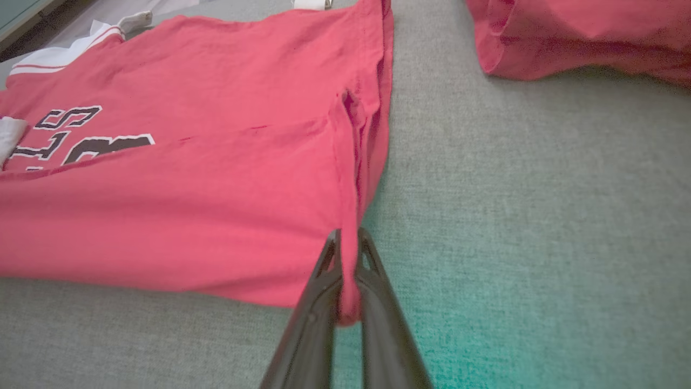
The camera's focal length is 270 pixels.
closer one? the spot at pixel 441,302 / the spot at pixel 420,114 The spot at pixel 441,302 is nearer the lens.
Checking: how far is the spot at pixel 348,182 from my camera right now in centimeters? Maybe 11.7 cm.
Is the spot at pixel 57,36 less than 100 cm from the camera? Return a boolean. false
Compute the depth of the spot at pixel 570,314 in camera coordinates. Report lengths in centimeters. Its depth is about 9.7 cm.
